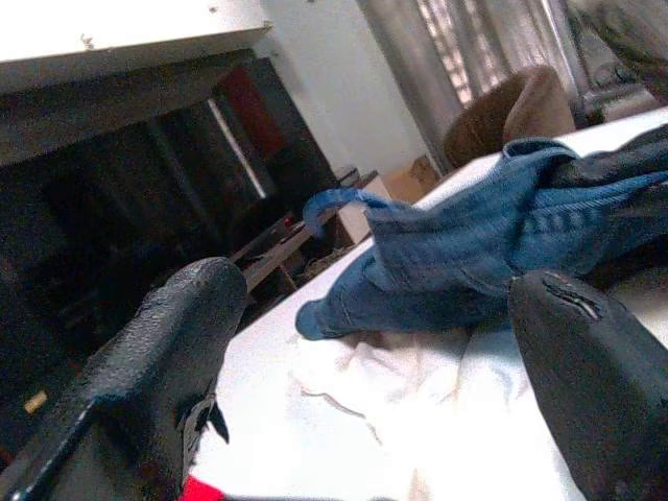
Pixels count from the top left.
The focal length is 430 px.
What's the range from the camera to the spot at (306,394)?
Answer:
Close to 413 mm.
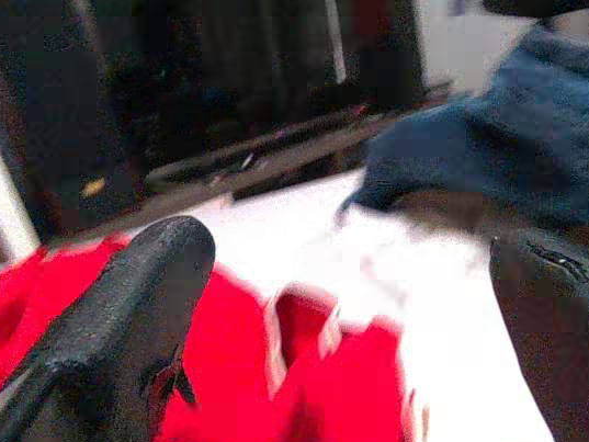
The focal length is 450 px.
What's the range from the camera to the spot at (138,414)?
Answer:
Close to 69 mm.
